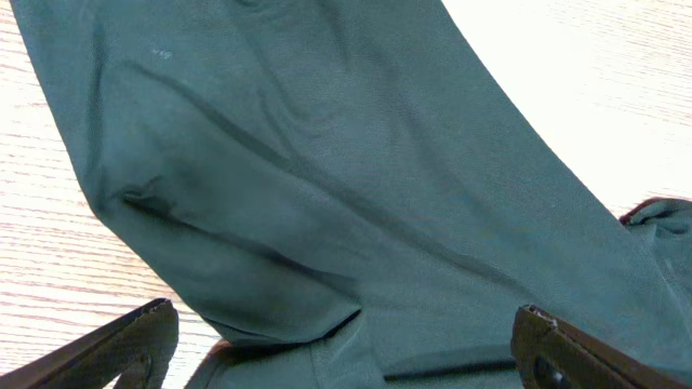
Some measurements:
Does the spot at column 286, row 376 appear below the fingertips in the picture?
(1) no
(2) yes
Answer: (2) yes
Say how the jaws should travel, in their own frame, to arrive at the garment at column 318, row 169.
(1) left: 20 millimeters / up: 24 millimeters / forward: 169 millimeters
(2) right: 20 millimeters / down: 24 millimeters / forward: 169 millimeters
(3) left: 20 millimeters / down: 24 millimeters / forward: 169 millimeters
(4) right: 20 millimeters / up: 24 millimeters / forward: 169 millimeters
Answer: (3) left: 20 millimeters / down: 24 millimeters / forward: 169 millimeters
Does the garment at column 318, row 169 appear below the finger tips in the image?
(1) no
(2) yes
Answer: (1) no
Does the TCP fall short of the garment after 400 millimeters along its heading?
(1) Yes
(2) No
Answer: (2) No
